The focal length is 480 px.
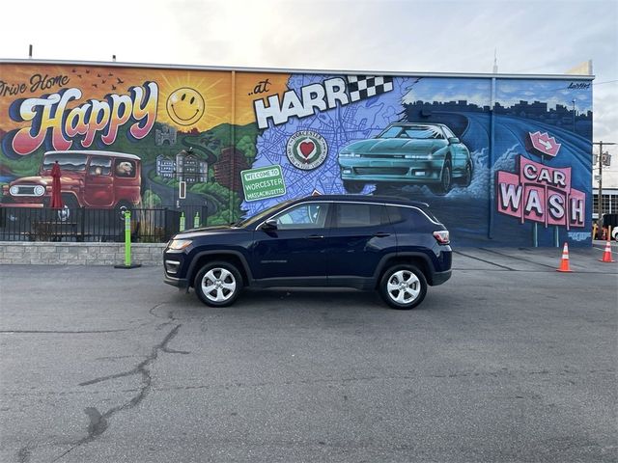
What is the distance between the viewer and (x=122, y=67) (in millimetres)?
18484

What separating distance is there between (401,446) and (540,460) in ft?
2.93

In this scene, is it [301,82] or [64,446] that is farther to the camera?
[301,82]

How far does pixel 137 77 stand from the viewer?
1859cm

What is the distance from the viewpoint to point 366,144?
1911cm

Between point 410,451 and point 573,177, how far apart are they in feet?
64.3

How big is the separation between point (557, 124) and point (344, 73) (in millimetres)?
8950

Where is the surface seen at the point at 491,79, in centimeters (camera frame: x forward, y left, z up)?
(1920, -730, 610)

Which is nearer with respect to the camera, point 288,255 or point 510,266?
point 288,255

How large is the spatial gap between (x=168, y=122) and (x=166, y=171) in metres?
1.90

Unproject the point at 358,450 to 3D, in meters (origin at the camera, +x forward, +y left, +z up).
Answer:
(3.22, -0.33, -1.48)

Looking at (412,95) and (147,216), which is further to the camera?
(412,95)

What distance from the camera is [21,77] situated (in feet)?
60.1

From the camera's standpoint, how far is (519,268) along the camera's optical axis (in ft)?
43.7

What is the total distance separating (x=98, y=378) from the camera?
442cm

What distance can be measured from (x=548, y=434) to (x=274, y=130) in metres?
16.8

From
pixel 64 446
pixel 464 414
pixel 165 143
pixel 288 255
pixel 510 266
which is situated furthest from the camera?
pixel 165 143

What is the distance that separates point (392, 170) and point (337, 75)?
4.33m

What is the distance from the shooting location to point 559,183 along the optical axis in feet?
64.1

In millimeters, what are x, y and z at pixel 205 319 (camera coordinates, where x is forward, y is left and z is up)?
(6754, 1465, -1247)

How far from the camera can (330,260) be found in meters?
7.42

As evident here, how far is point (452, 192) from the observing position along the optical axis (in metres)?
19.2

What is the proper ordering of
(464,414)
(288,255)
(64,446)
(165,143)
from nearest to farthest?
(64,446)
(464,414)
(288,255)
(165,143)
